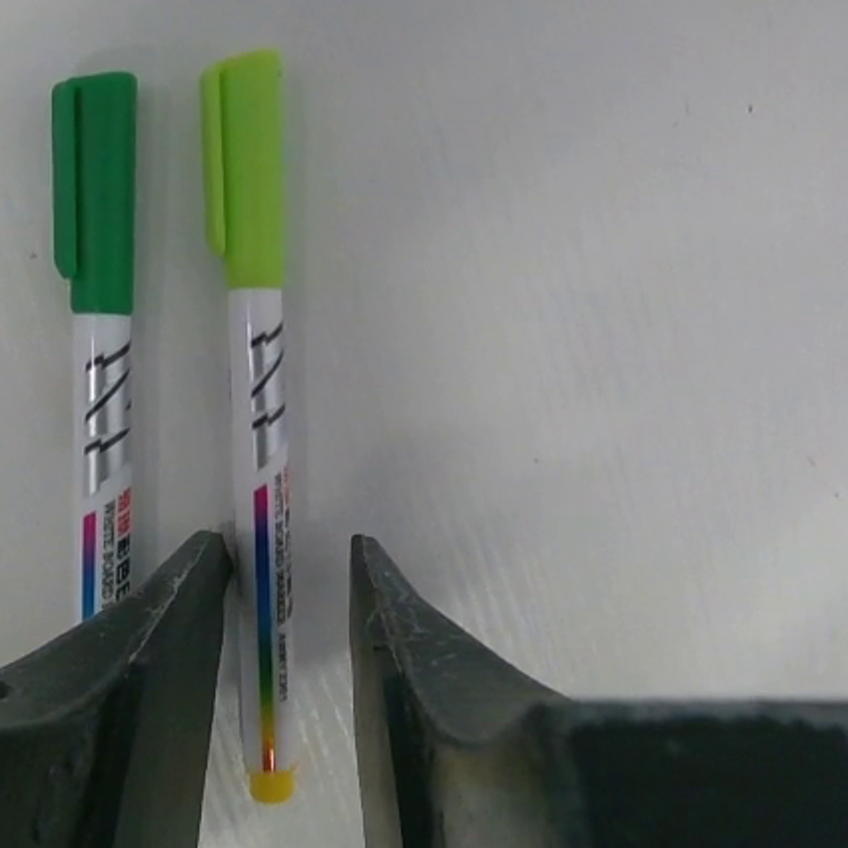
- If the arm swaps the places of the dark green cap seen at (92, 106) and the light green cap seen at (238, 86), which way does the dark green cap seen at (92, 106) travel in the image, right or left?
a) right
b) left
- a) right
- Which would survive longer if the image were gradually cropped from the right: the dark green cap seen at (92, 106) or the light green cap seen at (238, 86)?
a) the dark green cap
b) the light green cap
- a) the dark green cap
